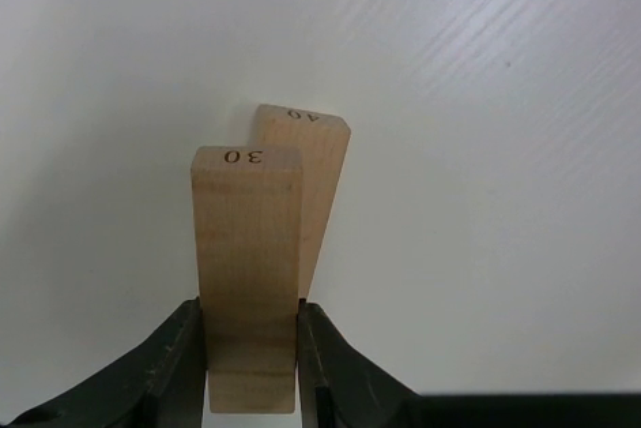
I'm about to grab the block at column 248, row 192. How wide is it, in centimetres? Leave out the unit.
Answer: 2.4
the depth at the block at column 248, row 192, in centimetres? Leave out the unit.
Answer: 11.7
